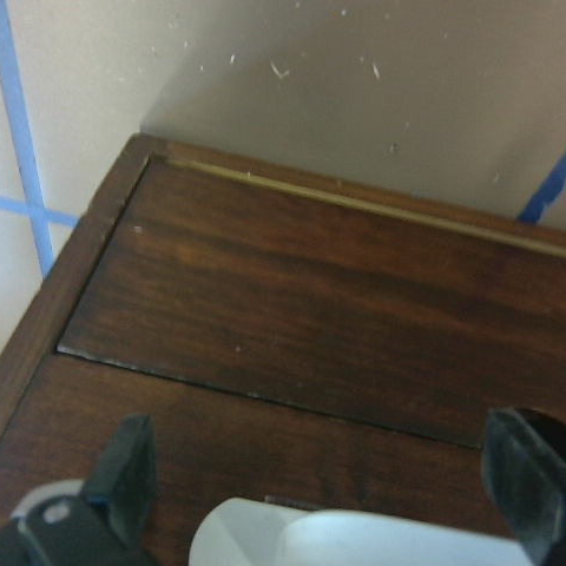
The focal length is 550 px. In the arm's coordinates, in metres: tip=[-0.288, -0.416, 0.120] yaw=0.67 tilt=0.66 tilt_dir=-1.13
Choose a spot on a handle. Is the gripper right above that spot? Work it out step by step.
Handle: pixel (363, 537)
Spot straight below the gripper: (356, 156)
Gap right in the picture ≈ 0.017 m
Gap up in the picture ≈ -0.038 m
Picture right, in the arm's axes = (cos(yaw), sin(yaw)) = (cos(0.67), sin(0.67)) = (0.784, 0.621)
Picture up, in the arm's axes = (-sin(yaw), cos(yaw)) = (-0.621, 0.784)
Move = gap right × picture right + gap up × picture up = 0.017 × (0.784, 0.621) + (-0.038) × (-0.621, 0.784) = (0.037, -0.019) m
Goal = tip + move = (-0.288, -0.416) + (0.037, -0.019) = (-0.251, -0.435) m
Distance to move = √(0.037² + (-0.019)²) = 0.042 m
Lined up (within 0.02 m)? 0.042 ≥ 0.02, so no
